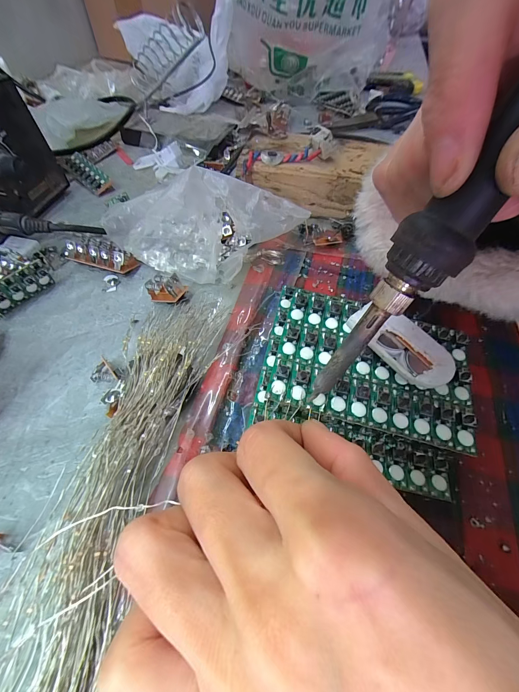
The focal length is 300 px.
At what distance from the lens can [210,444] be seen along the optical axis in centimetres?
15.1

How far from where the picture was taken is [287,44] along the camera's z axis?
0.370 metres

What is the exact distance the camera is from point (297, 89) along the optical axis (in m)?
0.422

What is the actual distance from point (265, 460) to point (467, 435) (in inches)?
4.14

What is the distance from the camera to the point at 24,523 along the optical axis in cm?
13.1

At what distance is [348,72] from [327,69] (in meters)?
0.046

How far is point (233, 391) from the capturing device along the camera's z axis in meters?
0.169

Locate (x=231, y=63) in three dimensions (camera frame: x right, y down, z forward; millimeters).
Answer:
(-40, -404, 428)

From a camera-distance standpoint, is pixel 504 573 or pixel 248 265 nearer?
pixel 504 573

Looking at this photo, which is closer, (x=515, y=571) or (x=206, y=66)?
(x=515, y=571)

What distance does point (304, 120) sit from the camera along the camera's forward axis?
41.1cm

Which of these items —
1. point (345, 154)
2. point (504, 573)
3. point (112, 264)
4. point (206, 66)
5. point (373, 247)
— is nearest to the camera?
point (504, 573)

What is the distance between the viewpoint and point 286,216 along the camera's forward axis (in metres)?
0.214

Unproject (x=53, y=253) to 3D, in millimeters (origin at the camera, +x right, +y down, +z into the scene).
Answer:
(-157, -70, 227)

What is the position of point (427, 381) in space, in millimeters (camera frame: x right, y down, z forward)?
(75, 16, 134)

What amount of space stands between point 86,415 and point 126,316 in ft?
0.231

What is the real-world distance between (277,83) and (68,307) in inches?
16.73

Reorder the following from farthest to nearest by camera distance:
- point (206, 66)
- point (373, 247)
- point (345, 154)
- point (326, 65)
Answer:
point (326, 65), point (206, 66), point (345, 154), point (373, 247)

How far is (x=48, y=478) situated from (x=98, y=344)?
7.8 centimetres

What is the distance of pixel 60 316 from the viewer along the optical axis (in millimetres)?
198

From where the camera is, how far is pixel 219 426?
0.515 ft

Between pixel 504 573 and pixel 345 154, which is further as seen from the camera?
pixel 345 154

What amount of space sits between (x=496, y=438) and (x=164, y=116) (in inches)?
17.78
